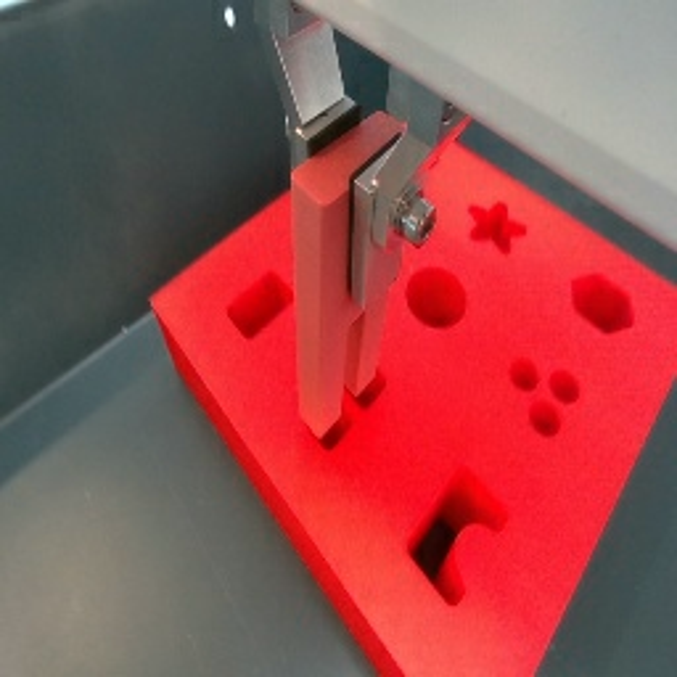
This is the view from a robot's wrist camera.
Question: Depth to the spot at pixel 326,138, please. (Unit: inches) No need to be exact. Spell it out.
Answer: five inches

Question: Say how far the spot at pixel 59,178 is from the spot at pixel 326,138. (Unit: inches) No need to be exact. Spell it out.
Answer: eight inches

Question: Which is nearest the camera out of the spot at pixel 59,178 and the spot at pixel 273,437?
Answer: the spot at pixel 273,437

